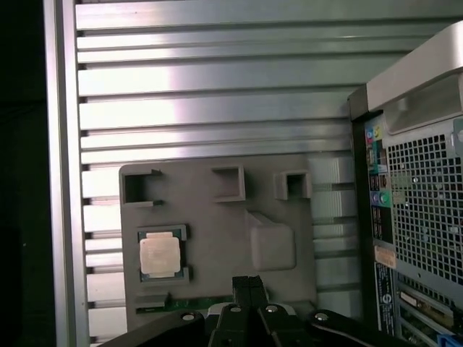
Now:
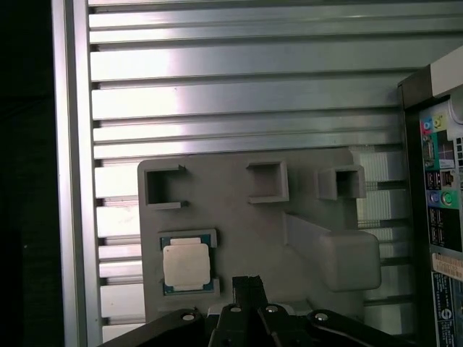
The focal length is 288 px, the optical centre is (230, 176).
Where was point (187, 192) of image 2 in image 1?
[162, 192]
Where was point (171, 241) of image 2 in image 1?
[147, 234]
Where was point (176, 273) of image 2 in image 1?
[151, 263]
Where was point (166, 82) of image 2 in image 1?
[145, 96]
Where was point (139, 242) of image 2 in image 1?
[120, 236]
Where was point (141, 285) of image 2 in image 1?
[122, 273]
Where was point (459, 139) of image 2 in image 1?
[389, 148]
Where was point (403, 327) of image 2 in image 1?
[352, 311]
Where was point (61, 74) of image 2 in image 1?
[53, 90]
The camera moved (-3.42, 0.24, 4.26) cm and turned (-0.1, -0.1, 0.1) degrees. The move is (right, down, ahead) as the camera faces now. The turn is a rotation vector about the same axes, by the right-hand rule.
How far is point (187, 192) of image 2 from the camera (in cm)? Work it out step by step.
Match in image 1: (162, 192)
Lens distortion: small
With the camera's turn undone = (162, 192) rotated by (0.1, 0.1, -0.1) degrees = (163, 192)
Disparity in x = 163 - 187 = -24 px
Pixels from centre = 163 - 230 = -67 px
Depth = (focal length * move right - pixels from centre * move ahead) / disparity = (288 * (-3.42) - (-67) * 4.26) / (-24) = (-984.96 - (-285.42)) / (-24) = -699.54 / (-24) = 29.1 cm
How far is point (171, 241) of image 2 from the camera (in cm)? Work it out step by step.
Match in image 1: (147, 234)
Lens distortion: small
With the camera's turn undone = (147, 234) rotated by (0.1, 0.1, -0.1) degrees = (148, 234)
Disparity in x = 148 - 171 = -23 px
Pixels from centre = 148 - 230 = -82 px
Depth = (focal length * move right - pixels from centre * move ahead) / disparity = (288 * (-3.42) - (-82) * 4.26) / (-23) = (-984.96 - (-349.32)) / (-23) = -635.64 / (-23) = 27.6 cm
